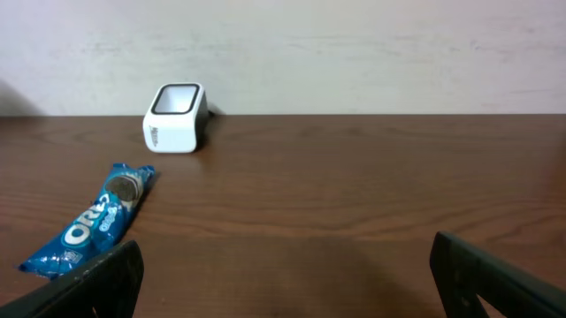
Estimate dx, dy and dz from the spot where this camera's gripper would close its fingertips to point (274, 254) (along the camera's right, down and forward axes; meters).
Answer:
(-0.006, 0.066, 0.203)

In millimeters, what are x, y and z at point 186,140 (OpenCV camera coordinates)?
(-153, -29, 466)

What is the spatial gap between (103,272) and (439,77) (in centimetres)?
62.1

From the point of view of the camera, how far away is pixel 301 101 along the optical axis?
1.943 ft

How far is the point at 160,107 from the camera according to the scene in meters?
0.483

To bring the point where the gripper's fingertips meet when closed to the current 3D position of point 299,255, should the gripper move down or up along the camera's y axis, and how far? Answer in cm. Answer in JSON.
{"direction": "down", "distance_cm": 6.6}

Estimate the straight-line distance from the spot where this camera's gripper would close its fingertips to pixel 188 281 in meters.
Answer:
0.216

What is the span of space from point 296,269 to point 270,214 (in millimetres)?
86

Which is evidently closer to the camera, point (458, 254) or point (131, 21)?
point (458, 254)

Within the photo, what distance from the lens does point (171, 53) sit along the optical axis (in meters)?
0.558

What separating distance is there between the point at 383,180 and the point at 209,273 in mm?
258

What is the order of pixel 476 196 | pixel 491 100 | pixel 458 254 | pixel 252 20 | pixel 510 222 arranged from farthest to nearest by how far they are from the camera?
pixel 491 100
pixel 252 20
pixel 476 196
pixel 510 222
pixel 458 254

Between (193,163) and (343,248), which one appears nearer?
(343,248)

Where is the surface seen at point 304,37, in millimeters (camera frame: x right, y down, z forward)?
(45, -222, 528)

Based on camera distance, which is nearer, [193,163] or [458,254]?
[458,254]

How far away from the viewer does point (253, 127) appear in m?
0.561

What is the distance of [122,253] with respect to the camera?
8.4cm

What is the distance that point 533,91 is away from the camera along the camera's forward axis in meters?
0.554

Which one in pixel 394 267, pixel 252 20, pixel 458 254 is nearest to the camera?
pixel 458 254

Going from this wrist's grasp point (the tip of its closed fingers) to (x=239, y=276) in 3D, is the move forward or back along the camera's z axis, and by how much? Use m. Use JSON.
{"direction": "forward", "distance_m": 0.182}

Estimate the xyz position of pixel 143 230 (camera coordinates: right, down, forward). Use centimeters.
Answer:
(-15.9, 8.5, 33.3)

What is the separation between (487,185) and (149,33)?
0.617 meters

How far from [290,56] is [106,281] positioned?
527 millimetres

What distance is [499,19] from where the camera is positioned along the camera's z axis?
0.494 m

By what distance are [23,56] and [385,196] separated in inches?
29.11

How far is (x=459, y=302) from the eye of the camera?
0.083 meters

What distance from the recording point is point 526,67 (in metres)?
0.533
